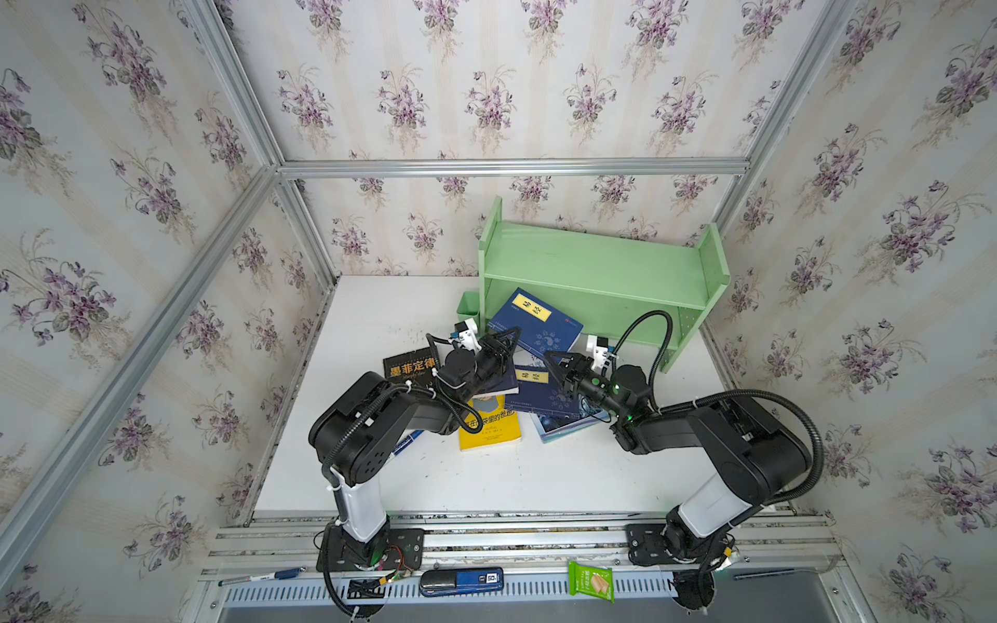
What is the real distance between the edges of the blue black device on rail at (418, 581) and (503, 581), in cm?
15.0
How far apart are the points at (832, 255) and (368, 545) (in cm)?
104.7
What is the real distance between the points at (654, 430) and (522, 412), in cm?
34.4
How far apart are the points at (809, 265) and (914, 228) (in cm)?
21.0
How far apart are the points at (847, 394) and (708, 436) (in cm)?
48.0
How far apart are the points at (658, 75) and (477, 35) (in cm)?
41.5
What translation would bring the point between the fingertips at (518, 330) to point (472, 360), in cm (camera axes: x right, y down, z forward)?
-9.4, 5.0, -15.8
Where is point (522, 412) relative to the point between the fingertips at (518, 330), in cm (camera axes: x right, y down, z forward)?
1.1, 20.0, 4.6
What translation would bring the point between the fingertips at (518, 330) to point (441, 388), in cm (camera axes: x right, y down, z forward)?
-15.3, 10.3, -14.8
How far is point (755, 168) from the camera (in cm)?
97.5
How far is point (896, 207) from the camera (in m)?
0.662
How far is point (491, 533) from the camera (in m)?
0.769
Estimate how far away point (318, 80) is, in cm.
87.4
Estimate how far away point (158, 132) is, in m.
0.648
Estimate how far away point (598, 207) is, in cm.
112.6
